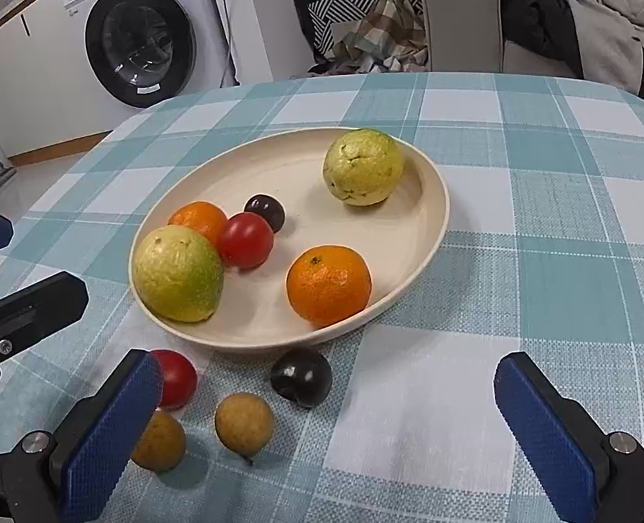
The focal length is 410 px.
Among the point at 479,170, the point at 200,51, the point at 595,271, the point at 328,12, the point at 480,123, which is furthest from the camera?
the point at 328,12

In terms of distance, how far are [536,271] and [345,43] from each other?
2.271m

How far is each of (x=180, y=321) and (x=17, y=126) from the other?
2.658 metres

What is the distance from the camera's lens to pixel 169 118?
0.482 metres

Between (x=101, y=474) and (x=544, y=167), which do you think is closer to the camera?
(x=101, y=474)

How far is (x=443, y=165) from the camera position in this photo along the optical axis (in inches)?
11.30

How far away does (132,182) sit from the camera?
14.49 inches

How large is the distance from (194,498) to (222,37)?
5.234 ft

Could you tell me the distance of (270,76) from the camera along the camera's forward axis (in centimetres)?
152.7

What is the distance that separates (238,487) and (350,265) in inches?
4.41

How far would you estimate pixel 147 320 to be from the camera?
0.230m

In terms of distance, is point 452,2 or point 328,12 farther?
point 328,12

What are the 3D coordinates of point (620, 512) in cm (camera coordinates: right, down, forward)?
(4.9, 4.3, 4.3)

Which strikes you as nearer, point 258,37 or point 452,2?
point 452,2

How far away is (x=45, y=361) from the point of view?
0.217 m

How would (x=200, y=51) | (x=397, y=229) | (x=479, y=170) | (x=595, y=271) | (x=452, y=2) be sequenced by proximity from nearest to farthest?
(x=595, y=271) < (x=397, y=229) < (x=479, y=170) < (x=452, y=2) < (x=200, y=51)

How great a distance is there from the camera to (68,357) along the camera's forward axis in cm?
21.7

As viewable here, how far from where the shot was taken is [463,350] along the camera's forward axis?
179 mm

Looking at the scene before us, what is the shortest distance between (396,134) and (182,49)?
4.348 ft

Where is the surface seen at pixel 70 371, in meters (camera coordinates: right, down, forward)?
(-0.155, 0.070, 0.208)

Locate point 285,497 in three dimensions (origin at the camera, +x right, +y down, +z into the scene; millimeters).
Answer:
(-15, 97, 145)

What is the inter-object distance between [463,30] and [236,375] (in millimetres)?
1163

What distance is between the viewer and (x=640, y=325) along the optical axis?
16.0 centimetres
